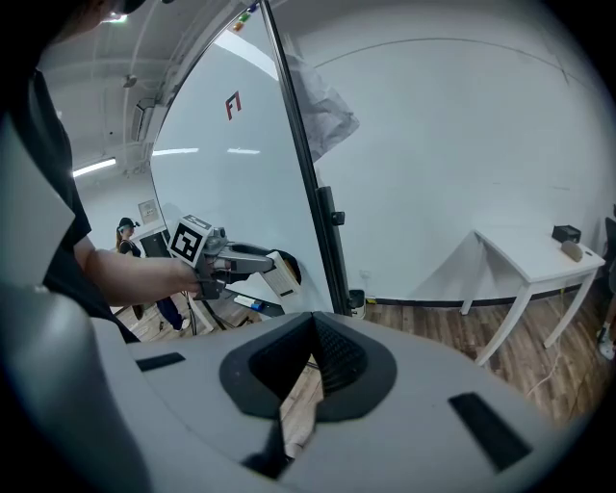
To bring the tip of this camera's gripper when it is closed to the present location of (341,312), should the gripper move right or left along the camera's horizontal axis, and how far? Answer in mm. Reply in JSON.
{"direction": "right", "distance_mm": 81}

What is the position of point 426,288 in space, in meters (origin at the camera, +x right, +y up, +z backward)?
(1.026, -0.400, -1.055)

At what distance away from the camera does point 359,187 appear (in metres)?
1.00

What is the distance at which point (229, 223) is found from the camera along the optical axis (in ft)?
1.30

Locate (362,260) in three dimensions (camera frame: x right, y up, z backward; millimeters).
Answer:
(452, -152, -1227)

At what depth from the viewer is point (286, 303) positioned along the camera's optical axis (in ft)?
1.06

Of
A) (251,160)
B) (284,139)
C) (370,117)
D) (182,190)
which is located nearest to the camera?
(284,139)

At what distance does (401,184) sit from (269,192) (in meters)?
0.97

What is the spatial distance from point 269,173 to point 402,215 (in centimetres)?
101.0

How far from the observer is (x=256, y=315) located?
1.55m

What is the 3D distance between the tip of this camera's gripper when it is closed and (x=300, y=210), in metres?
0.21

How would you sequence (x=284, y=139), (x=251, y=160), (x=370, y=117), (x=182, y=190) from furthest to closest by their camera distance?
(x=370, y=117) → (x=182, y=190) → (x=251, y=160) → (x=284, y=139)

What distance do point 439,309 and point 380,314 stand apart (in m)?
0.57

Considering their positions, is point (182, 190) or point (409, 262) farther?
point (409, 262)

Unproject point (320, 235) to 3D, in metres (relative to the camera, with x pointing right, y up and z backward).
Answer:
(0.019, 0.015, -0.272)

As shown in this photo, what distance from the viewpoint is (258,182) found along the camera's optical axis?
0.955ft

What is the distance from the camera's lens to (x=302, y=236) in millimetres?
299

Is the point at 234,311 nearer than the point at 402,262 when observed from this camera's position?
No

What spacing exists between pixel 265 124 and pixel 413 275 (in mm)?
1379

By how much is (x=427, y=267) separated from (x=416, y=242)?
25.4 centimetres

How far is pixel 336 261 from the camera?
275mm

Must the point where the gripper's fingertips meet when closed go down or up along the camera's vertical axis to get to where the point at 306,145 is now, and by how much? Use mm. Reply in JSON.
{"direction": "up", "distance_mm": 218}

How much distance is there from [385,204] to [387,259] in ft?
1.49

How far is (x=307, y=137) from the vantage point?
23.5cm

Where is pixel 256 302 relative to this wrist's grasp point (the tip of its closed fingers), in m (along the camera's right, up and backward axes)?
(-0.186, -0.159, -0.371)

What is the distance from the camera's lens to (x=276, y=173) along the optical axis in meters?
0.27
